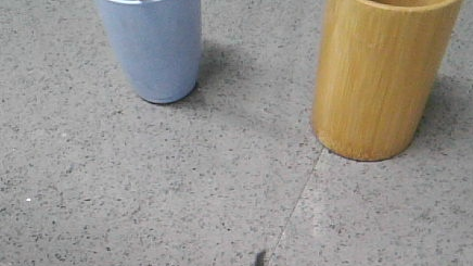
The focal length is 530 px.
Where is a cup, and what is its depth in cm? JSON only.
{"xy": [154, 33], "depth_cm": 37.1}
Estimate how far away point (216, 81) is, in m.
0.458
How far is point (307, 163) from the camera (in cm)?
39.9
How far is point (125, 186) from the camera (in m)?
0.390
